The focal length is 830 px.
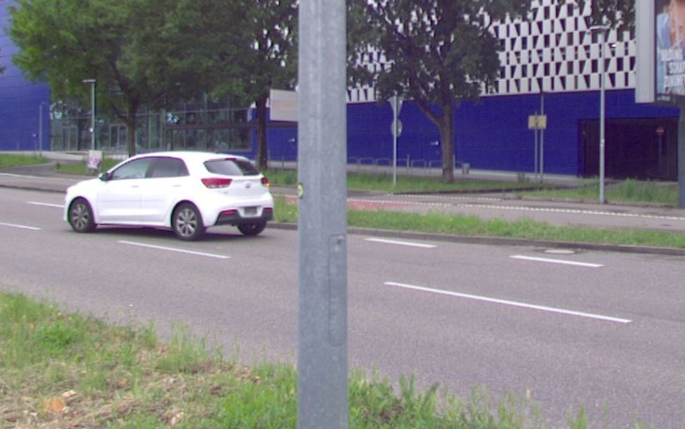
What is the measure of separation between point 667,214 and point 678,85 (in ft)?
9.69

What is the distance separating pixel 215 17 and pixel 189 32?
4.80 feet

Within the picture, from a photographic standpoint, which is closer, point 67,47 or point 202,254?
point 202,254

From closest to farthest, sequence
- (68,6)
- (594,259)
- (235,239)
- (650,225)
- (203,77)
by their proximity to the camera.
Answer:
(594,259) → (235,239) → (650,225) → (203,77) → (68,6)

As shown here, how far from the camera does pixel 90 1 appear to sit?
45.0 meters

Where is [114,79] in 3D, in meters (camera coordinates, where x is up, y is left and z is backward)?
(7.74, 13.29, -49.84)

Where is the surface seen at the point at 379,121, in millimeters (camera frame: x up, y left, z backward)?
(5744, -2389, -52515)

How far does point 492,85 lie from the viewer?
1500 inches

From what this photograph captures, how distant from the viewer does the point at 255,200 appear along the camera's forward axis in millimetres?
13188

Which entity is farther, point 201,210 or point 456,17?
point 456,17

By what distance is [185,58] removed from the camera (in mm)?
44586

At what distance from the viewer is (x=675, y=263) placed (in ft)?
38.2

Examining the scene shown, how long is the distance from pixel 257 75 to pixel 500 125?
1490cm

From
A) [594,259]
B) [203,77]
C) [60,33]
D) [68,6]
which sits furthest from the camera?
[68,6]

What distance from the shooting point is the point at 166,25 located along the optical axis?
124 feet

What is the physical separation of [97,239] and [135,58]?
1188 inches

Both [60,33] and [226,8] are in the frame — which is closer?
[226,8]

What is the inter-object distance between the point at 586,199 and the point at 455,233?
9.08 m

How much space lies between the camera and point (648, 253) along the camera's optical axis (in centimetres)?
1291

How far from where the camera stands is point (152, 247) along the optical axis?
13.1 metres

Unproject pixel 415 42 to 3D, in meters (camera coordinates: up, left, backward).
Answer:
(7.62, -3.31, -37.24)

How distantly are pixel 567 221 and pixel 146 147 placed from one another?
57.2m

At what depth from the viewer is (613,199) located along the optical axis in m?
22.6
